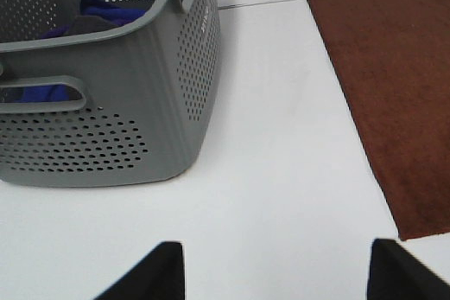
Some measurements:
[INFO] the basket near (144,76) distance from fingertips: 27.9 centimetres
